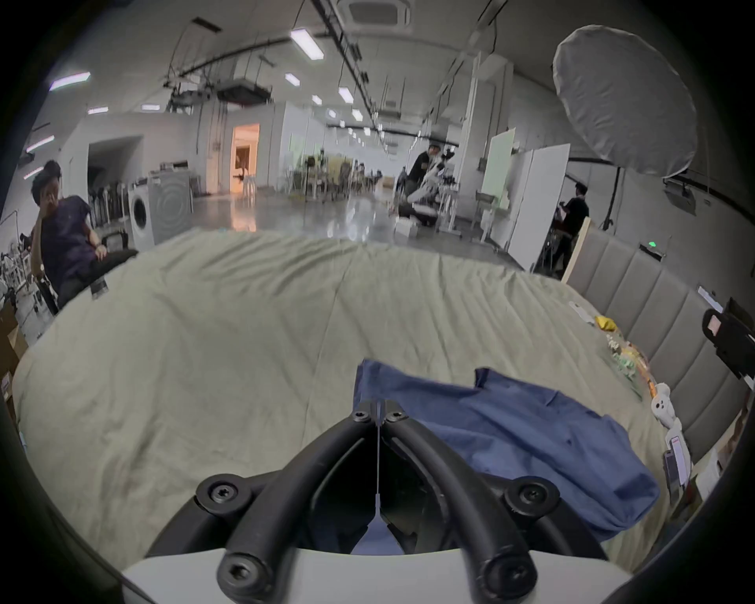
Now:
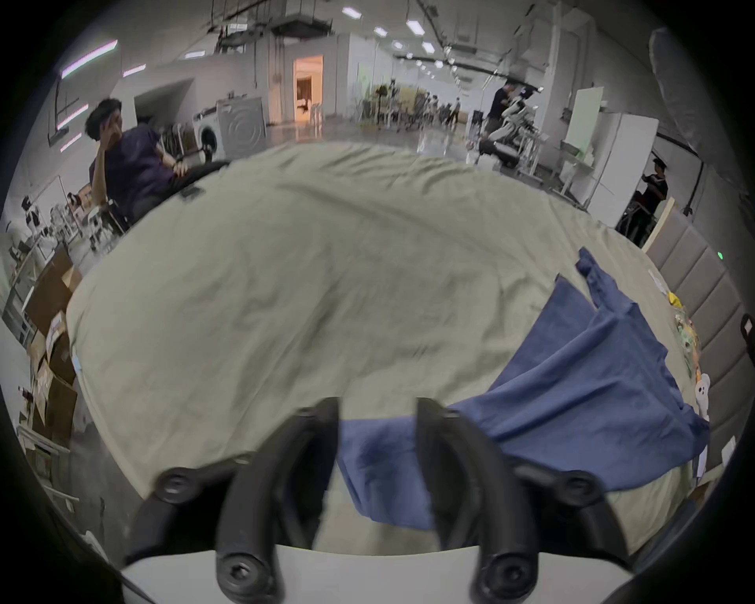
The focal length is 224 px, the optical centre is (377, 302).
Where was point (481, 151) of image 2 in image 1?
[400, 214]
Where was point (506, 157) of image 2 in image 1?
[424, 217]
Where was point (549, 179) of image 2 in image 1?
[469, 230]
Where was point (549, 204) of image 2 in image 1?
[439, 271]
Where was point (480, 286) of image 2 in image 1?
[279, 414]
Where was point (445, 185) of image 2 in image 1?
[305, 279]
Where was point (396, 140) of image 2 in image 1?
[322, 212]
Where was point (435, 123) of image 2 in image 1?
[363, 190]
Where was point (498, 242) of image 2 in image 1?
[329, 349]
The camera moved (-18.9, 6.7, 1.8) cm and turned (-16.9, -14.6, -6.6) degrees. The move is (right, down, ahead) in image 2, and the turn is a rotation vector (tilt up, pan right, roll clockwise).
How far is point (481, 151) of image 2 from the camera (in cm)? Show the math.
Match in image 1: (400, 214)
Lens distortion: too large to triangulate
Depth by eye ~ 284.7 cm
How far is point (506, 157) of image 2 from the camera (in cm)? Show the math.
Match in image 1: (424, 217)
Lens distortion: too large to triangulate
Depth by eye ~ 271.9 cm
